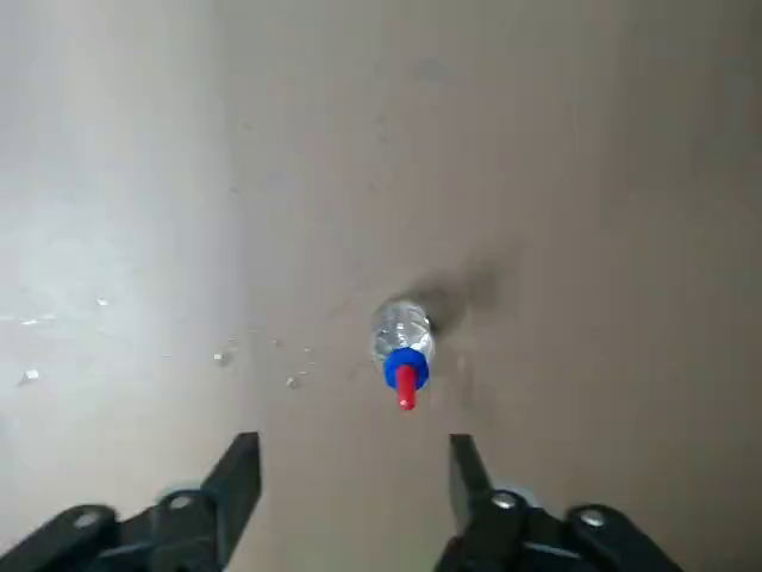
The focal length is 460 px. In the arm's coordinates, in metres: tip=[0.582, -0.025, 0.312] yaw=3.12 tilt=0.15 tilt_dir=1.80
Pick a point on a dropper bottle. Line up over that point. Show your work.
Dropper bottle: at (404, 341)
Going straight down, the gripper lands at: (363, 266)
Error right in the image ≈ 0.032 m
Error up in the image ≈ -0.046 m
Image right, in the arm's axes = (cos(yaw), sin(yaw)) = (cos(3.12), sin(3.12)) = (-1.000, 0.022)
Image up, in the arm's axes = (-sin(yaw), cos(yaw)) = (-0.022, -1.000)
Move = error right × image right + error up × image up = 0.032 × (-1.000, 0.022) + (-0.046) × (-0.022, -1.000) = (-0.031, 0.047) m
Target = tip + move = (0.582, -0.025) + (-0.031, 0.047) = (0.551, 0.022) m
Distance to move = √((-0.031)² + 0.047²) = 0.056 m
Already lined up (within 0.02 m)? 0.056 ≥ 0.02, so no
